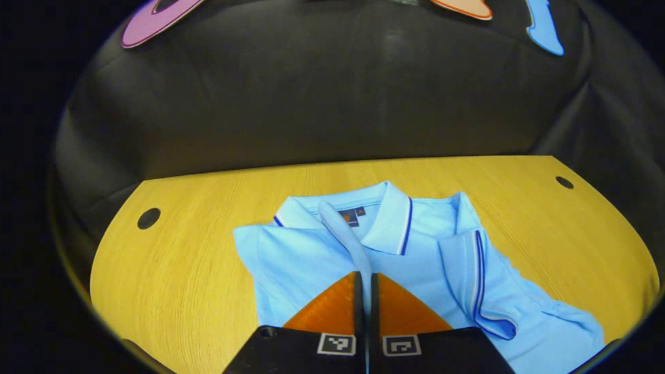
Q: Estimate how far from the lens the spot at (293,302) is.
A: 15.9 centimetres or so.
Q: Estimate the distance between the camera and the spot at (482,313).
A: That's 11.6 centimetres.
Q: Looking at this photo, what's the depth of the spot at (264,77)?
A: Roughly 26.0 centimetres from the viewpoint.
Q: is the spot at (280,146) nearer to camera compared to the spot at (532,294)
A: no
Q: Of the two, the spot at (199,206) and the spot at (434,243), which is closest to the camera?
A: The spot at (434,243) is closer to the camera.
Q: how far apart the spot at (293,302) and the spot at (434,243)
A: I get 15.4 centimetres.
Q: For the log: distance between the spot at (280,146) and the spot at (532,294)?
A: Around 40.0 centimetres, point to point.
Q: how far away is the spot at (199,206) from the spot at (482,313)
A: It comes to 38.2 centimetres.
